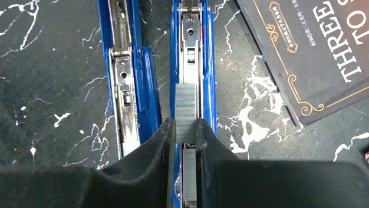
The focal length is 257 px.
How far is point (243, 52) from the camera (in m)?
0.194
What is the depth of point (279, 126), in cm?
19.5
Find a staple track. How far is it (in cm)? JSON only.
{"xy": [189, 38], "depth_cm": 16.9}
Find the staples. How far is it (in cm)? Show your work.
Position in the image: (187, 106)
Edges: (186, 83), (186, 142)
Apparent size = 142 − 83 = 59 px
Real size ≈ 3.5 cm
Depth = focal length × real size ÷ apparent size = 257 × 3.5 ÷ 59 = 15.2 cm
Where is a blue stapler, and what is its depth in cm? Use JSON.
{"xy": [143, 76], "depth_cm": 18.2}
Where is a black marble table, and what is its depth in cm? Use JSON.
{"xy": [19, 67], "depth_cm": 19.9}
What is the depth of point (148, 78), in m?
0.188
